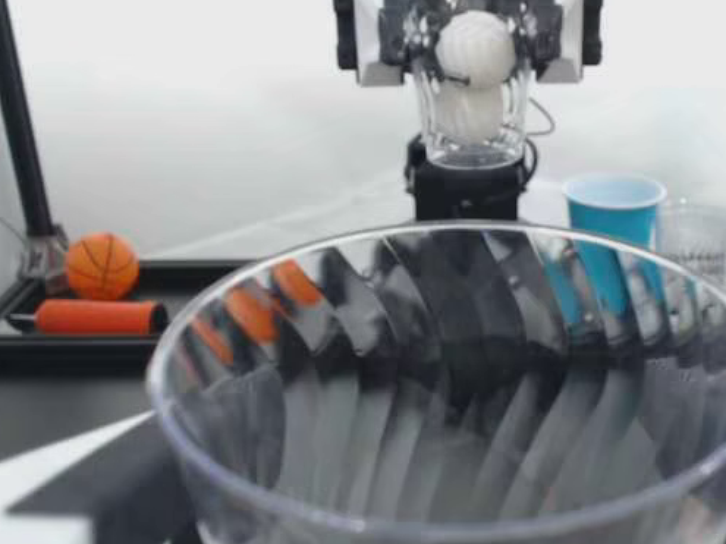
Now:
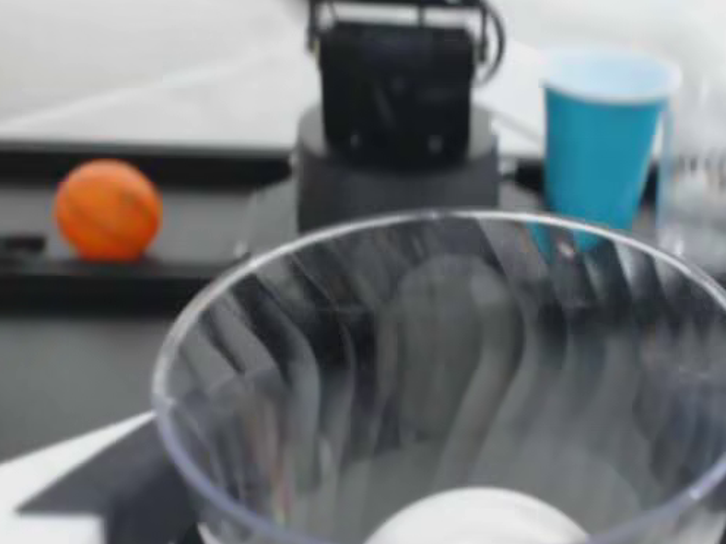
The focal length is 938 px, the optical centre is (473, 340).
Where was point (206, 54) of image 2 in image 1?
[311, 195]
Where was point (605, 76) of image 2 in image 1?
[611, 195]
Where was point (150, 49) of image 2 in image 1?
[271, 192]
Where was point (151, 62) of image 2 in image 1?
[272, 201]
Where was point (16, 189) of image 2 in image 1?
[184, 290]
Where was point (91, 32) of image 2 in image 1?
[230, 181]
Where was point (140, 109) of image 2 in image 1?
[263, 236]
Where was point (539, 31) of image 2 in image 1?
[563, 169]
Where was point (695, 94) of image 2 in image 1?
[678, 206]
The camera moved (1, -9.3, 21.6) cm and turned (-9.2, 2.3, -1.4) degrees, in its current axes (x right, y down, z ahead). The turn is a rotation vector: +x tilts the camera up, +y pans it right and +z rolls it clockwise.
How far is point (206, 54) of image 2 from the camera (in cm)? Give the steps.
In image 1: (311, 195)
Lens distortion: small
Without the rotation = (311, 195) rotated by (9.2, -2.3, 1.4) degrees = (270, 29)
Parallax in x = 270 - 206 = 64 px
Pixels from centre = 270 - 473 = -203 px
Depth = (focal length × move right - pixels from centre × move ahead) / parallax = (938 × 1 - (-203) × 21.6) / 64 = (938 - (-4384.8)) / 64 = 5322.8 / 64 = 83.2 cm
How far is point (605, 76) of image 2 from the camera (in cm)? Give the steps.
In image 1: (611, 195)
Lens distortion: small
Without the rotation = (611, 195) rotated by (9.2, -2.3, 1.4) degrees = (583, 40)
Parallax in y = 40 - 76 = -36 px
Pixels from centre = 40 - 340 = -300 px
Depth = (focal length × move down - pixels from centre × move ahead) / parallax = (938 × (-9.3) - (-300) × 21.6) / (-36) = (-8723.4 - (-6480)) / (-36) = -2243.4 / (-36) = 62.3 cm
